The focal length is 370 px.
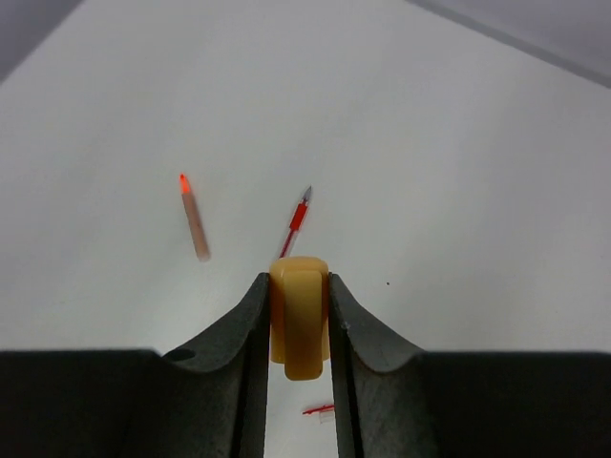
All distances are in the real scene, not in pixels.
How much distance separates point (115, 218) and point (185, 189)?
8.5 cm

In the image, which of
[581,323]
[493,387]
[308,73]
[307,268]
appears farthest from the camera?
[308,73]

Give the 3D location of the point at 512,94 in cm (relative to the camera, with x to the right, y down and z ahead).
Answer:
(25.8, -16.7, 45.7)

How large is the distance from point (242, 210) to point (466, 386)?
1.295ft

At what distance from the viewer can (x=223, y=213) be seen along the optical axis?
0.416m

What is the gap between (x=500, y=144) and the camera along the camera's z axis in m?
0.437

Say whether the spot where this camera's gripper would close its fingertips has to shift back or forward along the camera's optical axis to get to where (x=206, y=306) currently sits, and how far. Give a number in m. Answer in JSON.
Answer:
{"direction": "forward", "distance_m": 0.237}

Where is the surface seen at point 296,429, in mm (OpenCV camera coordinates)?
(-7, 189, 351)

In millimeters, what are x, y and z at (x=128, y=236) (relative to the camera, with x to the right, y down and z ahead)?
(-193, 7, 410)

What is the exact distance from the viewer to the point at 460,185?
42.2cm

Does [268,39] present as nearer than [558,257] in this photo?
No

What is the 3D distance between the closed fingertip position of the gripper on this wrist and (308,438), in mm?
266

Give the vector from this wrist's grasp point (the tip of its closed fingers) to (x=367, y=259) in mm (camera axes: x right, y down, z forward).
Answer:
(69, 10, 250)

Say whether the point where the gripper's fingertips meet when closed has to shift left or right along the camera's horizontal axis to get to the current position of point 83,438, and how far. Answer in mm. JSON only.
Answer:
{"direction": "left", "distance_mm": 16}

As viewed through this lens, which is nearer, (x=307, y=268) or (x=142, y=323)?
(x=307, y=268)

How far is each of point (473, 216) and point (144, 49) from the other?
0.460 meters

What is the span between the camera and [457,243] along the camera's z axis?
1.319ft

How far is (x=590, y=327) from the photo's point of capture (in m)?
0.375

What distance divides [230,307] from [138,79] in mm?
314

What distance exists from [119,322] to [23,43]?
434 mm

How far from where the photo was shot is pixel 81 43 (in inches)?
19.27

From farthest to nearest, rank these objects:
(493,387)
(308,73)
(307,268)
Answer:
1. (308,73)
2. (307,268)
3. (493,387)

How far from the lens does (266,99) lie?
46.0 centimetres

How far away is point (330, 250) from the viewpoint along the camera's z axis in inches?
15.83

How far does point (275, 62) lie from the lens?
47.6cm

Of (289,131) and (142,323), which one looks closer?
(142,323)

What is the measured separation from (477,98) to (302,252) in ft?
0.952
